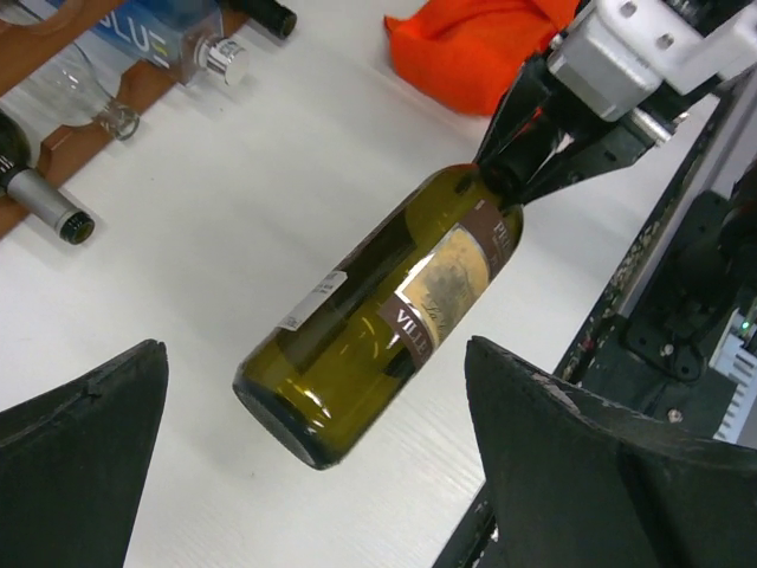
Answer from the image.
Hey, the gripper's getting a bit close to the labelled bottle at (165,32) — which way should it scoot sideways to line up?
left
Which direction, right or left, would a robot push the orange cloth at (465,44) to get it to the labelled bottle at (165,32)?
left
